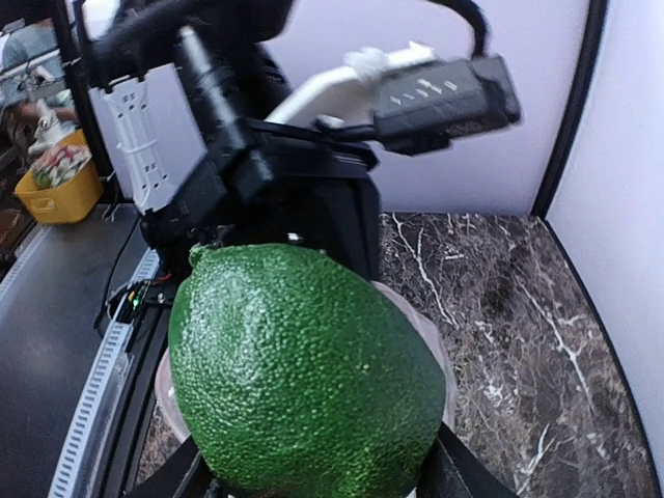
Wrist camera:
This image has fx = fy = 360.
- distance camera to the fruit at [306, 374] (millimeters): 66
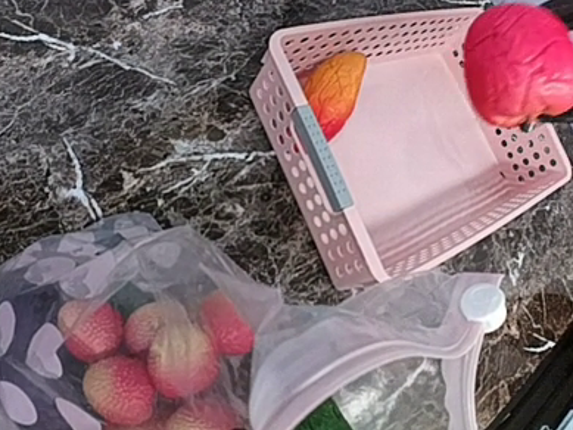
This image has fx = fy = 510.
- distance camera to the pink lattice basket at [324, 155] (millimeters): 353
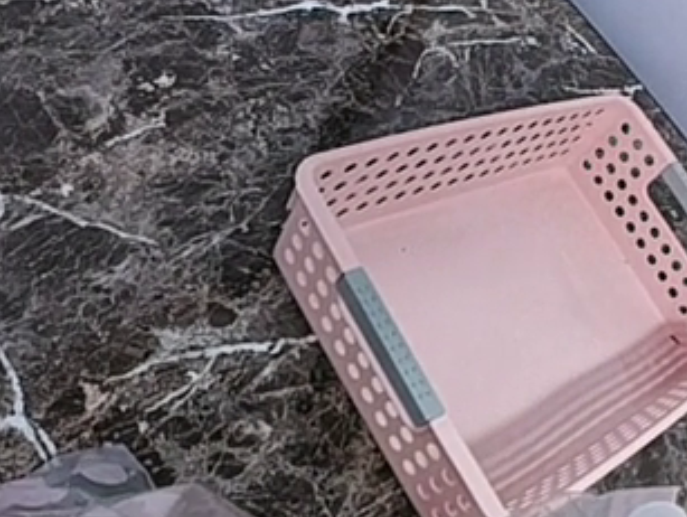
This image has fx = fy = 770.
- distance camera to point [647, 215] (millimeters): 537
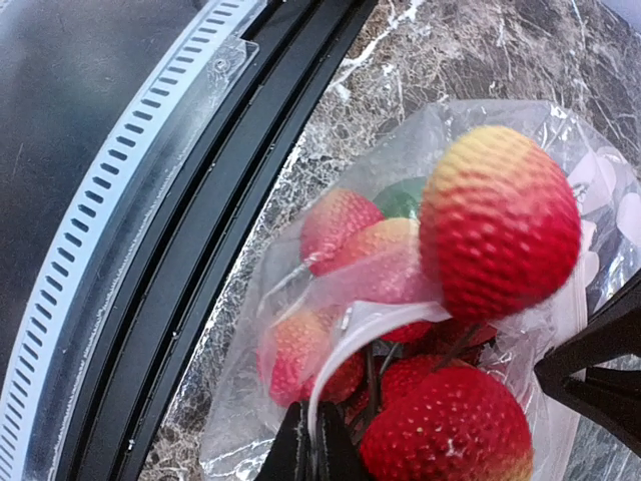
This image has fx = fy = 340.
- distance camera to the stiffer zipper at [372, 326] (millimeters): 93
